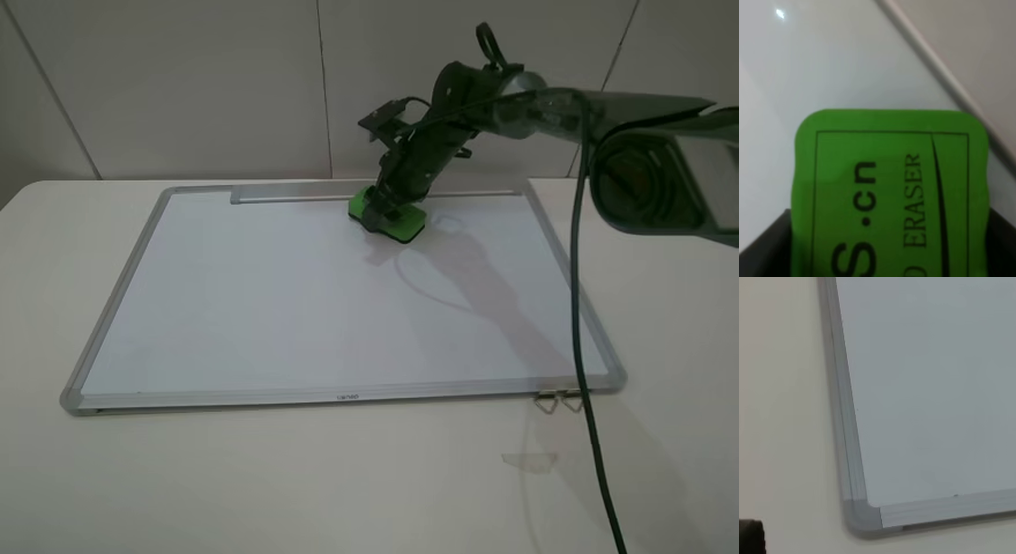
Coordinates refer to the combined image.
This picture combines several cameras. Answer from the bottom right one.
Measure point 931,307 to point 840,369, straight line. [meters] 0.119m
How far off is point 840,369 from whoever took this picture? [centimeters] 40.9cm
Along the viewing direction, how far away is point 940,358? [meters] 0.415m
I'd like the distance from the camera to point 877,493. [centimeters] 35.3cm
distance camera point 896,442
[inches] 14.7in
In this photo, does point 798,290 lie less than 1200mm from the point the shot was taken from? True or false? true
